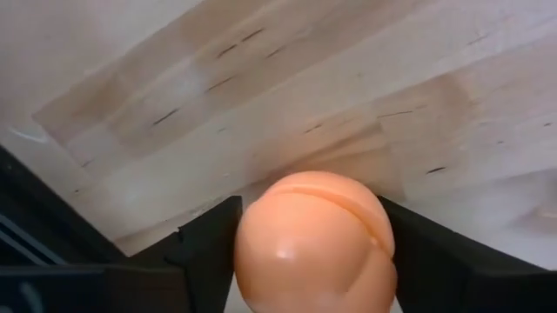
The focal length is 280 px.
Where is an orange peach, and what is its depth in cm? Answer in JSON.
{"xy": [314, 243], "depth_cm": 7.4}
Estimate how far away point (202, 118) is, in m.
0.107
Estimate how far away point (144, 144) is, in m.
0.122
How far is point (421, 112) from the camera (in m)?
0.090
